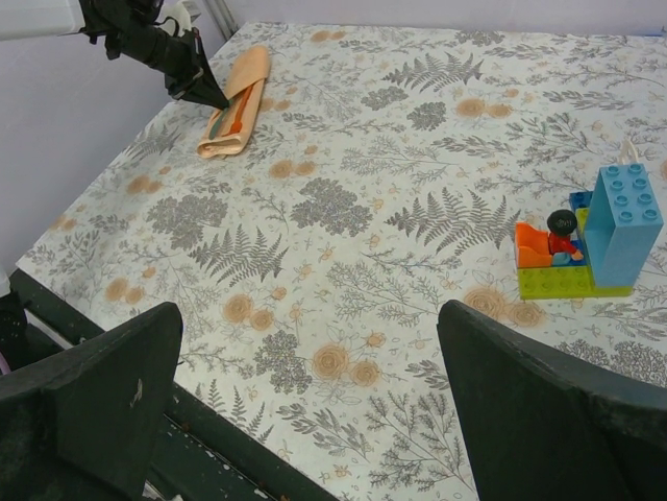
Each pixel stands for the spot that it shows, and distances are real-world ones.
1. how far the spot at pixel (656, 261) from the spot at pixel (178, 391)
About 52.8 centimetres apart.
2. I'm wondering how far the spot at pixel (121, 387) is from the spot at pixel (7, 183).
That's roughly 85.3 centimetres.
3. The spot at pixel (76, 50) closer than 40 centimetres to the lens?
No
